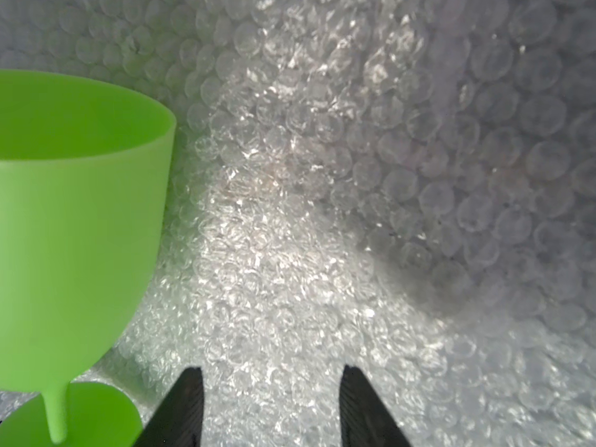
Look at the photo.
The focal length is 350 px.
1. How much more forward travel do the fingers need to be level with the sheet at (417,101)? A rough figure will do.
4 centimetres
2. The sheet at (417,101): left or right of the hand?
right
